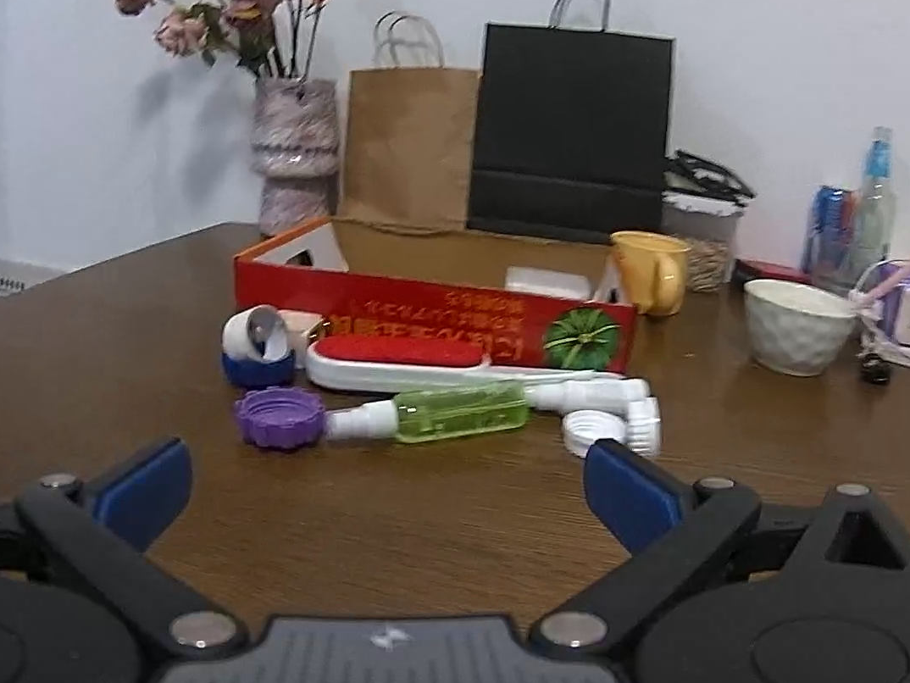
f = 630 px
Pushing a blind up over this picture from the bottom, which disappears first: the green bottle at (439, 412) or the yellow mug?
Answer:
The green bottle
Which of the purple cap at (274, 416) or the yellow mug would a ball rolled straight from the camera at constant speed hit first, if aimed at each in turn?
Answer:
The purple cap
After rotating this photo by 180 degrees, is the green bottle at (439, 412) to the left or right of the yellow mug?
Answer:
Right
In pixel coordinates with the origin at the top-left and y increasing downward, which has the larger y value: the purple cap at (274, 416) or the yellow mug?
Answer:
The purple cap
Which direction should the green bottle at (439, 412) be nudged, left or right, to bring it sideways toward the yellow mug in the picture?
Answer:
Right
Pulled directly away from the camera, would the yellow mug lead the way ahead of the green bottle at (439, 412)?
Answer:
Yes
